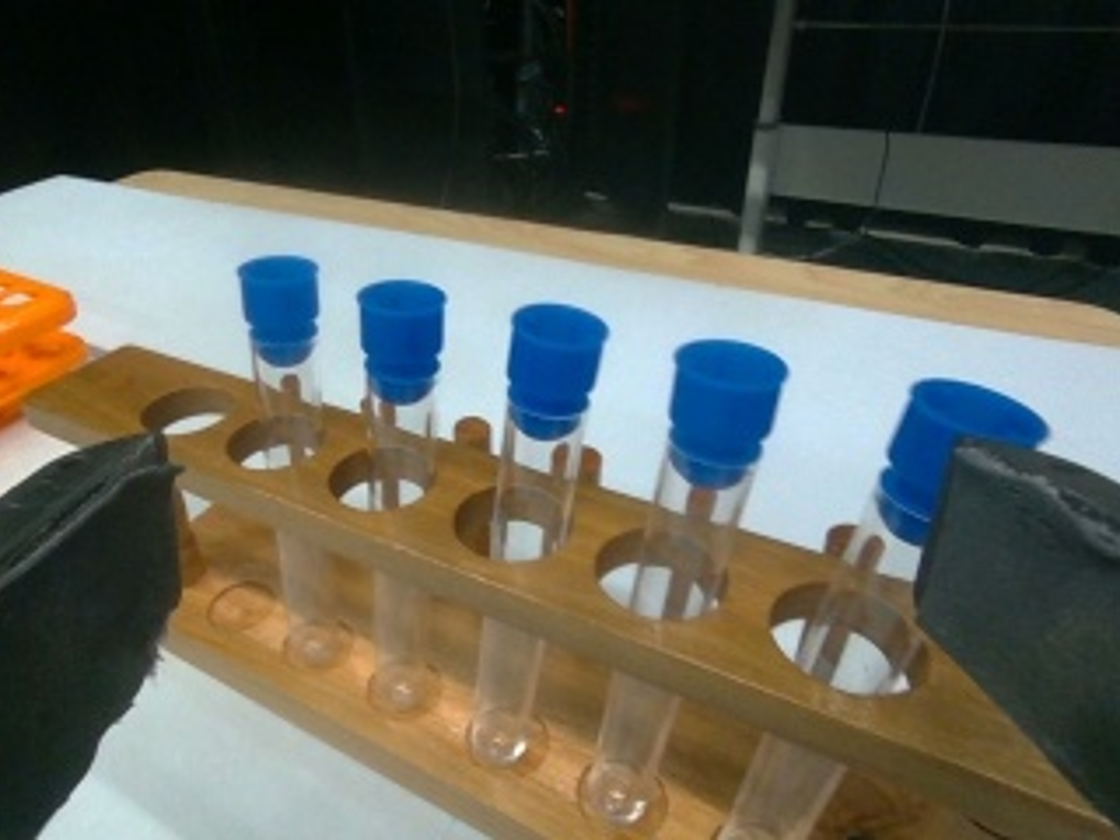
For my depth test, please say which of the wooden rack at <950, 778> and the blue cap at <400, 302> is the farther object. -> blue cap
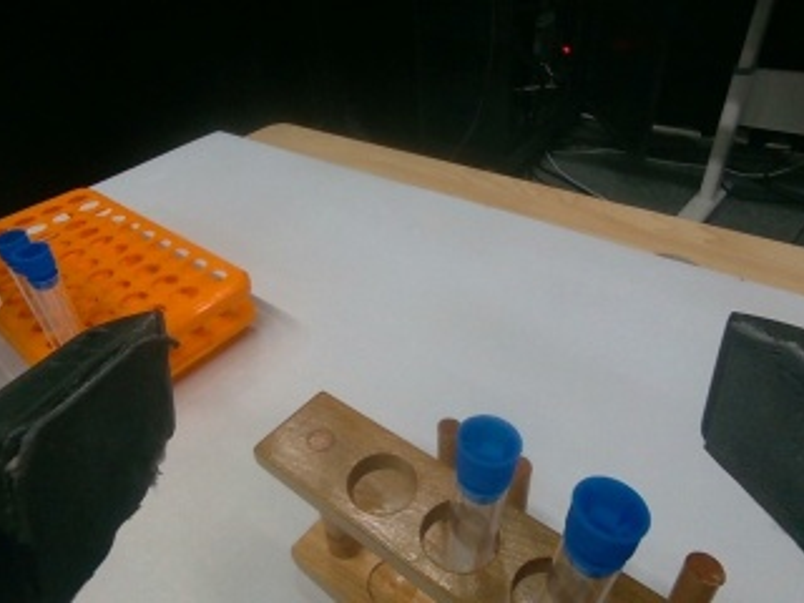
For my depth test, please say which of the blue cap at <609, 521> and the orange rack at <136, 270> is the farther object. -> orange rack
